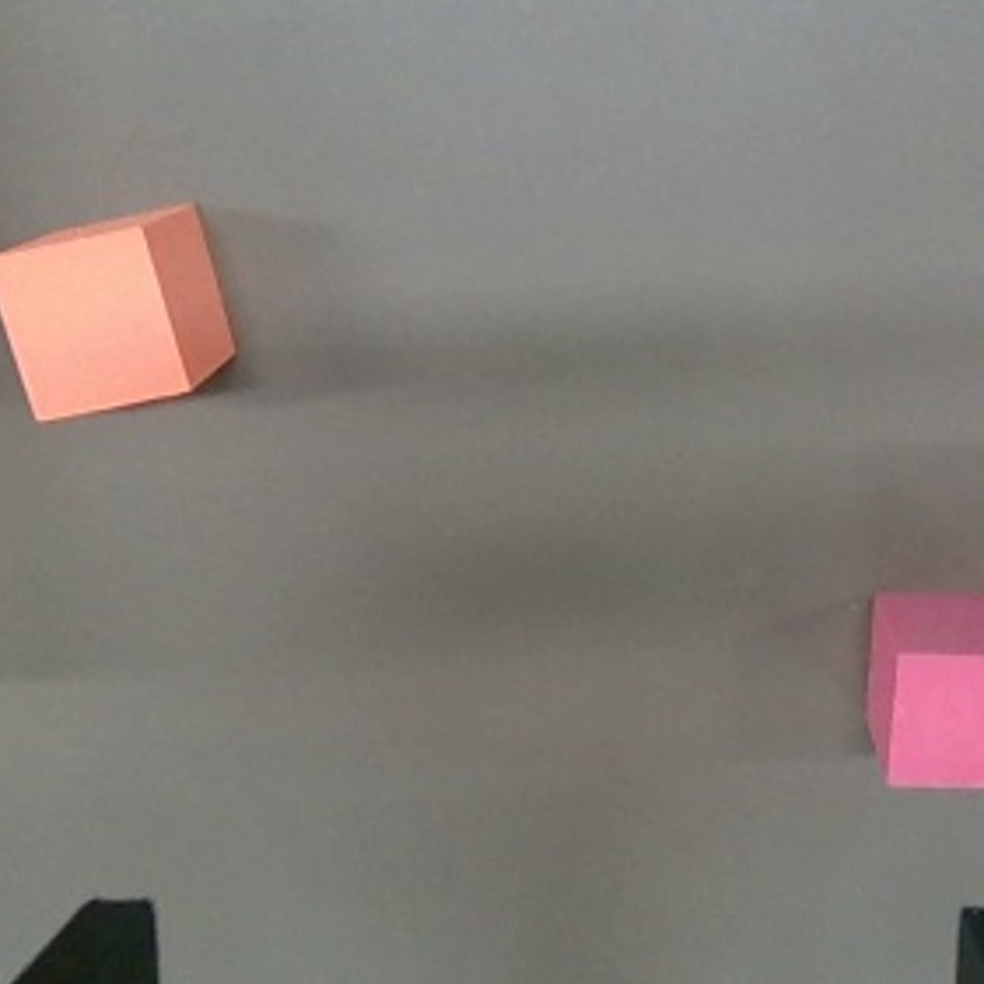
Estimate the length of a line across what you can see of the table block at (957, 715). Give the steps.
Real size ~ 8.1 cm
Edge pixels: (957, 593), (957, 786)
Size in the image = 786 - 593 = 193 px
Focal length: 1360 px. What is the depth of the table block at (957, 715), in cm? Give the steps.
Distance from the camera = focal length * real size / size in the image = 1360 * 8.1 / 193 = 57.1 cm
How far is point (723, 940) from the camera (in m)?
0.64
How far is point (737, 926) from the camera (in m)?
0.63
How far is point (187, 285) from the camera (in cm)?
51.0
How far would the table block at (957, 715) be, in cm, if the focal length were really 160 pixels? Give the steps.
Distance from the camera = focal length * real size / size in the image = 160 * 8.1 / 193 = 6.7 cm
